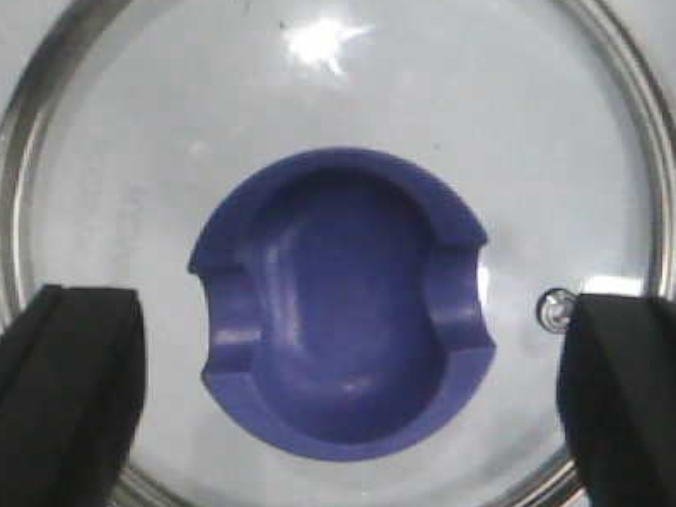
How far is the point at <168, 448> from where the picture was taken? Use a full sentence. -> The z-distance from the camera to the point at <168, 448> is 8.9 inches.
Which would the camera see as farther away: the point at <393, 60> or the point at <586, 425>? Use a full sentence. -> Of the point at <393, 60> and the point at <586, 425>, the more distant from the viewpoint is the point at <393, 60>.
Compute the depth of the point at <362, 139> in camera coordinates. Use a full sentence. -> The camera sees the point at <362, 139> at a depth of 8.2 inches.
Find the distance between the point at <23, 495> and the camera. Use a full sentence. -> The camera's distance to the point at <23, 495> comes out to 3.0 inches.
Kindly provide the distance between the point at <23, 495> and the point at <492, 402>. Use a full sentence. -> In the real scene, the point at <23, 495> and the point at <492, 402> are separated by 6.4 inches, point to point.
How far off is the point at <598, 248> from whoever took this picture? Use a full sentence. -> From where the picture was taken, the point at <598, 248> is about 8.4 inches away.
